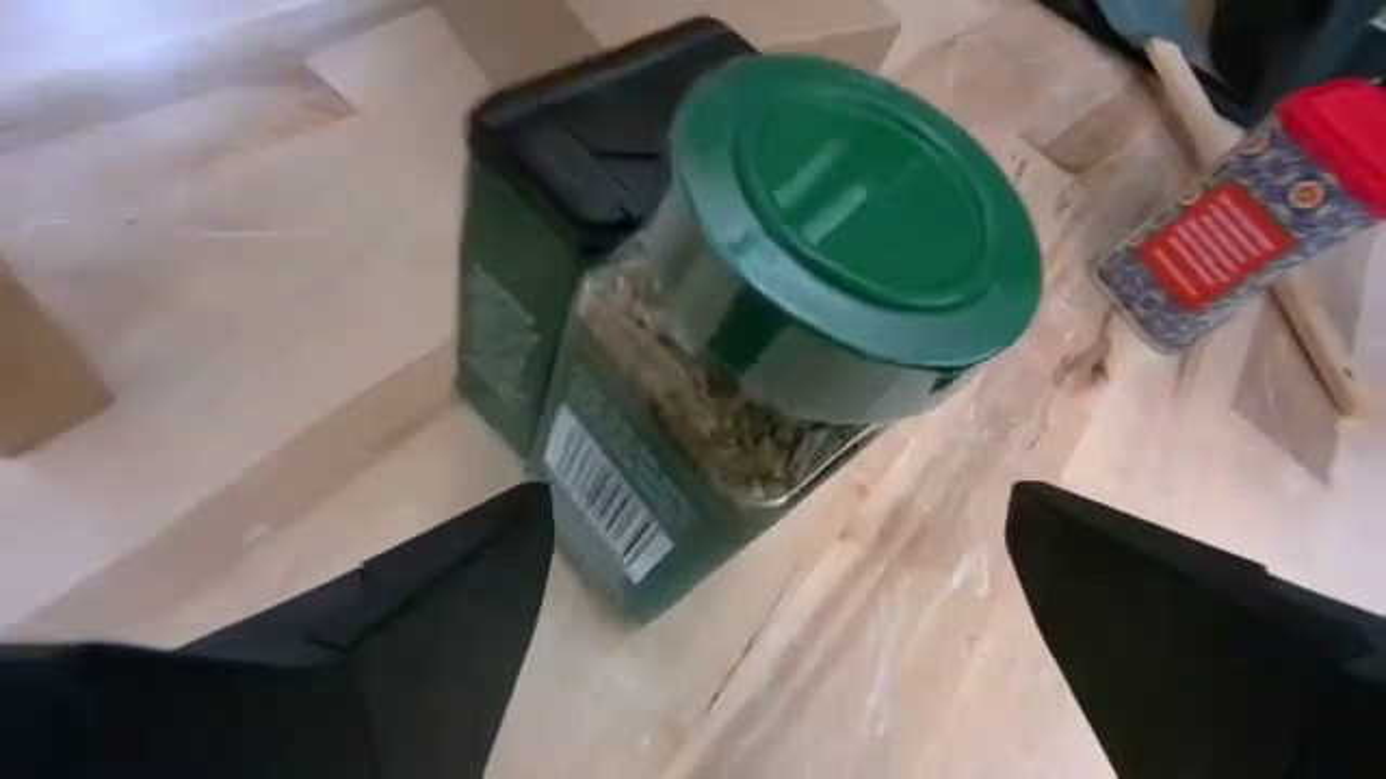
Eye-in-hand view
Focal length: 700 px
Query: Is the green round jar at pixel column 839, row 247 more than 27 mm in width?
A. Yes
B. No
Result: A. Yes
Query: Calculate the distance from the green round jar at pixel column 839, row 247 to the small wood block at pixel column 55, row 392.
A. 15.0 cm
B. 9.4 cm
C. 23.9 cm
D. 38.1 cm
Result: A. 15.0 cm
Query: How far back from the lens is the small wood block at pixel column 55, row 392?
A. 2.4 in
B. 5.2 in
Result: B. 5.2 in
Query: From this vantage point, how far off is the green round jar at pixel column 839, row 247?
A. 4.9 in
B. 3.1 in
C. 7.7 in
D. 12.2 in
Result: B. 3.1 in
